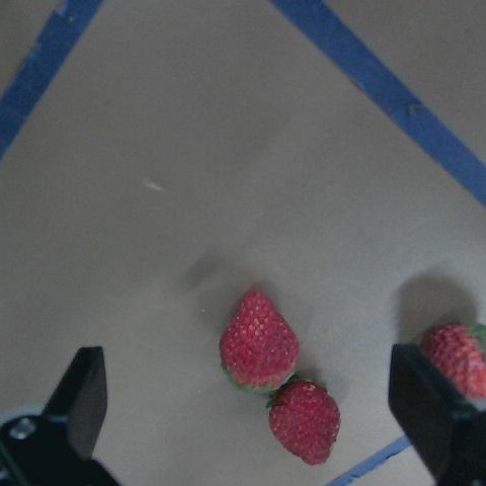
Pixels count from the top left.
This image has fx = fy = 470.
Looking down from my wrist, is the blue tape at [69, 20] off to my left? yes
